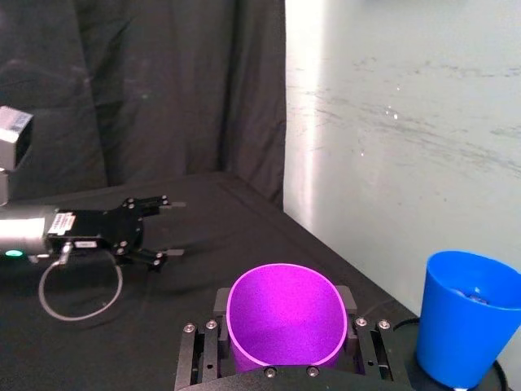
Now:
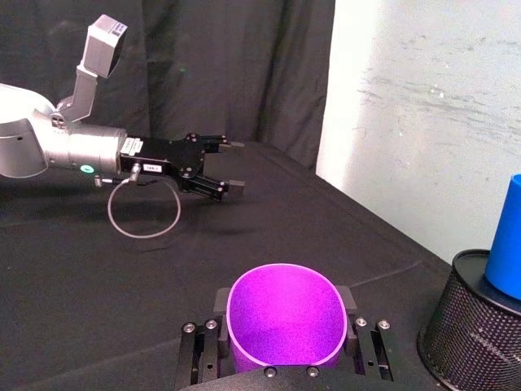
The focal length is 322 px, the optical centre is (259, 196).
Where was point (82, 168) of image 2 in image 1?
[8, 253]
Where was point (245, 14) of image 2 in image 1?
[194, 47]
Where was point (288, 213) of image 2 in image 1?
[245, 260]
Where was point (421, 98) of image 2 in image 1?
[377, 119]
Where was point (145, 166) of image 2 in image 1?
[77, 243]
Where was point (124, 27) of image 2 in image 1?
[29, 116]
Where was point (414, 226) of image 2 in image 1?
[383, 245]
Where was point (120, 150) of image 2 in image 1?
[48, 230]
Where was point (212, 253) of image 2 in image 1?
[159, 323]
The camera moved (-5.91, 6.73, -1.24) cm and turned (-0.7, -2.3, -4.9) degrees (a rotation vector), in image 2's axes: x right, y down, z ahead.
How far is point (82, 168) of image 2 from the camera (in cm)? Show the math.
In image 1: (8, 253)
Lens distortion: small
Without the rotation = (8, 253) rotated by (0.7, 2.3, 4.9) degrees = (25, 227)
Disparity in y = 227 - 168 = 59 px
Pixels from centre = 227 - 196 = 31 px
Depth = (focal length * move down - pixels from centre * move ahead) / disparity = (322 * 6.73 - 31 * (-1.24)) / 59 = (2167.06 - (-38.44)) / 59 = 2205.5 / 59 = 37.4 cm
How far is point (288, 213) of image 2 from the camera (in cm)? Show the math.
In image 1: (245, 260)
Lens distortion: small
Without the rotation = (245, 260) rotated by (0.7, 2.3, 4.9) degrees = (253, 255)
Disparity in y = 255 - 213 = 42 px
Pixels from centre = 255 - 196 = 59 px
Depth = (focal length * move down - pixels from centre * move ahead) / disparity = (322 * 6.73 - 59 * (-1.24)) / 42 = (2167.06 - (-73.16)) / 42 = 2240.22 / 42 = 53.3 cm
